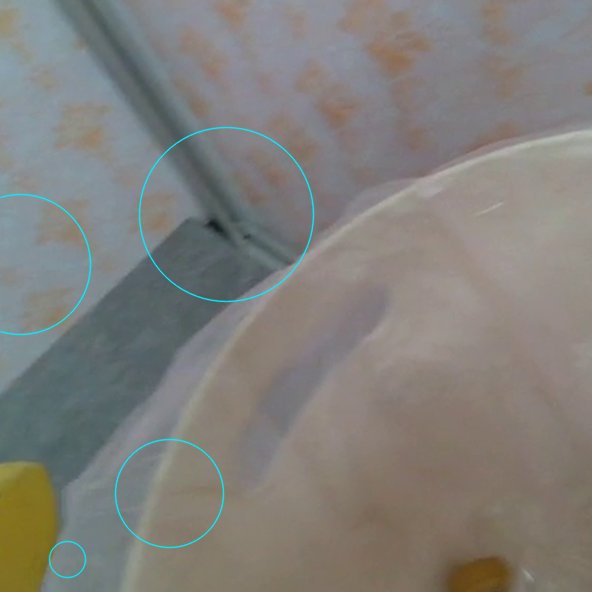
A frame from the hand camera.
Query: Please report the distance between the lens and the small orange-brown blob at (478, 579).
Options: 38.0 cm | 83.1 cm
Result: 38.0 cm
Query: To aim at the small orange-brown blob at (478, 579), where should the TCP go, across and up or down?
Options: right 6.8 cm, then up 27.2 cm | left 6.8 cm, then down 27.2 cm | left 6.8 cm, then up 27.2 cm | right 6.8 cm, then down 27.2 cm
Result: right 6.8 cm, then down 27.2 cm
